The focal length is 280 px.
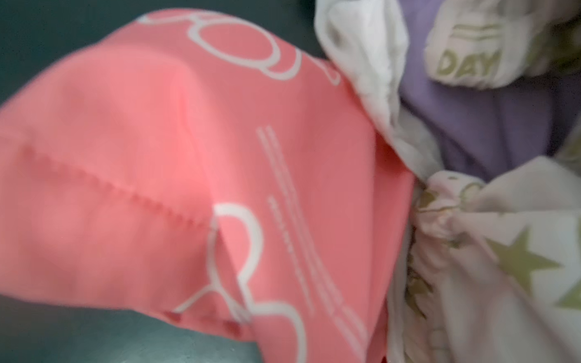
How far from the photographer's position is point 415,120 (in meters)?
0.12

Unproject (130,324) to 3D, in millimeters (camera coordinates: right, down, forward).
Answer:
(-89, 75, 162)

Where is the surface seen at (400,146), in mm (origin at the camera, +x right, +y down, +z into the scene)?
(45, -13, 110)

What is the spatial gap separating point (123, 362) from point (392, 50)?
0.665ft

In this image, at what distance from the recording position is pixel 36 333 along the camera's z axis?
0.16m

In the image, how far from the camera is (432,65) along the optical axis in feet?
0.33

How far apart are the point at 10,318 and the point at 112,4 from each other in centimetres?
16.8

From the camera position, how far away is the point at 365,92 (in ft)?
0.35

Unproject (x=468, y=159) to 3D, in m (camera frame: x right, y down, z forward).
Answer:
(0.075, -0.009, 0.111)

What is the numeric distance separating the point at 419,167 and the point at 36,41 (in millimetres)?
207

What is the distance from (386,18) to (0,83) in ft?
0.65

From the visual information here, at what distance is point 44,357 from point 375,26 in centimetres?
22.5

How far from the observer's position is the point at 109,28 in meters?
0.16

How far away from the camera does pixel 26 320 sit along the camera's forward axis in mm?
158

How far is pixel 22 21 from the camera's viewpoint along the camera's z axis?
159mm

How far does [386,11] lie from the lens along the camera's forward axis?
0.10 meters

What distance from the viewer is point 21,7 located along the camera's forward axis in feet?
0.52
